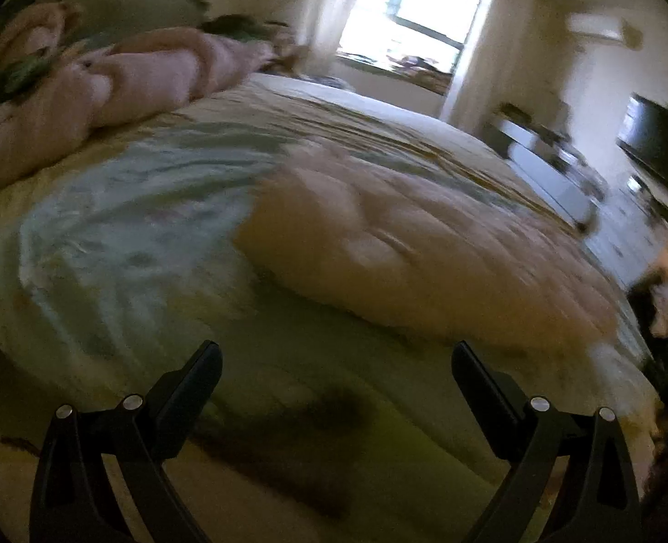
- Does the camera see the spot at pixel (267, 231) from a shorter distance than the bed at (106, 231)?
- Yes
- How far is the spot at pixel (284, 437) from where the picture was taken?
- Approximately 17.0 centimeters
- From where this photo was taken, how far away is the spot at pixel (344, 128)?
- Approximately 79.1 centimeters
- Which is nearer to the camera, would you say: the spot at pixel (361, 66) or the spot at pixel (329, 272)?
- The spot at pixel (329, 272)
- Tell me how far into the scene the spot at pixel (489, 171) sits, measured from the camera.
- Approximately 92.1 centimeters
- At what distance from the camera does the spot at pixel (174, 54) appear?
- Approximately 54.8 centimeters
